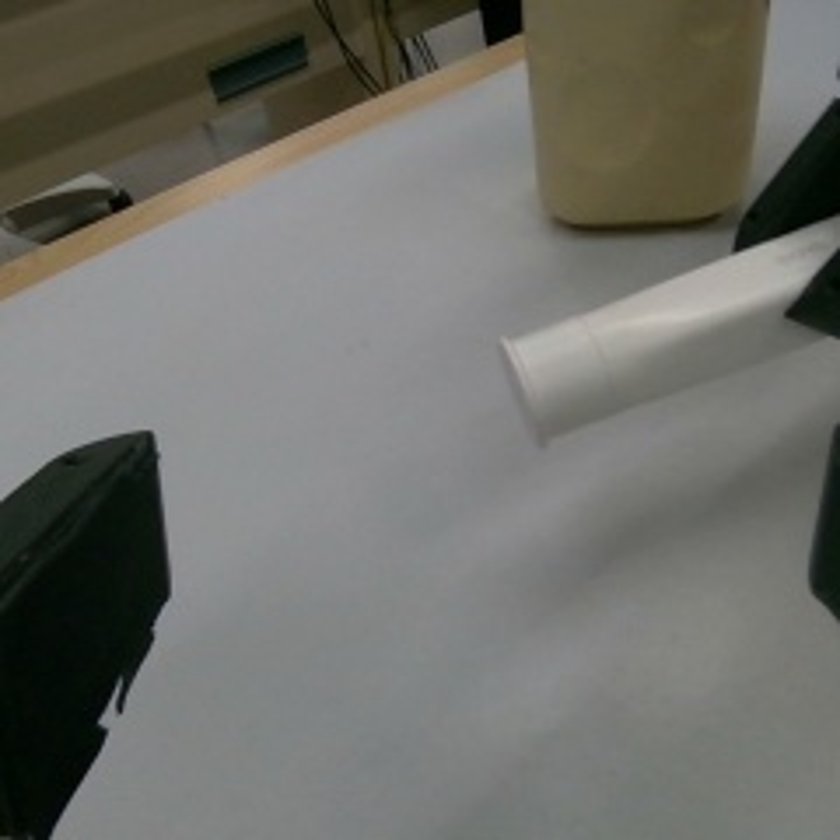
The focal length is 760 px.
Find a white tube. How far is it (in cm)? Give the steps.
Pixel: (698, 327)
Edge pixels: (518, 393), (800, 288)
Size in the image = √((800 - 518)² + (393 - 288)²) = 301 px
Physical size ≈ 6.5 cm
Depth = focal length · physical size / size in the image = 760 · 6.5 / 301 = 16.4 cm
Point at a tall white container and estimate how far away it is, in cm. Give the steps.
Pixel: (645, 64)
Edge pixels: (533, 113), (754, 113)
Size in the image = 754 - 533 = 221 px
Physical size ≈ 7.8 cm
Depth = focal length · physical size / size in the image = 760 · 7.8 / 221 = 26.8 cm
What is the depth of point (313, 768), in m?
0.168
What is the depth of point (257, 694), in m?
0.184
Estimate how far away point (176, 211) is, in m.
0.451
